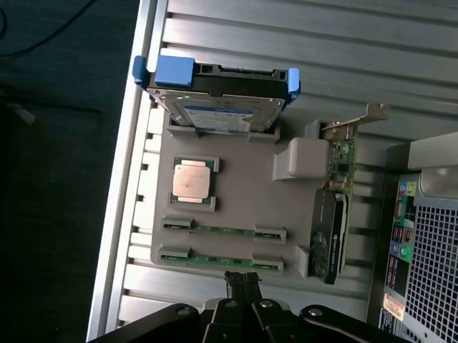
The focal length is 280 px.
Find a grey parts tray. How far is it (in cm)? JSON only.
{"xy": [258, 207], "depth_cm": 34.4}
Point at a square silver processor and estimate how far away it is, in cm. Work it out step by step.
Pixel: (191, 179)
Edge pixels: (173, 183), (210, 183)
Size in the image = 210 - 173 = 37 px
Actual size ≈ 4.3 cm
Depth = focal length * actual size / size in the image = 280 * 4.3 / 37 = 32.5 cm
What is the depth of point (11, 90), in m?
1.269
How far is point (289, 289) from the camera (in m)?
0.348
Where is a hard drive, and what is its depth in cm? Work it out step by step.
Pixel: (212, 98)
Edge pixels: (144, 89), (288, 103)
Size in the image = sqrt((288 - 144)^2 + (103 - 89)^2) = 145 px
Actual size ≈ 10.7 cm
Depth = focal length * actual size / size in the image = 280 * 10.7 / 145 = 20.7 cm
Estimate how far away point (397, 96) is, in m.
0.356
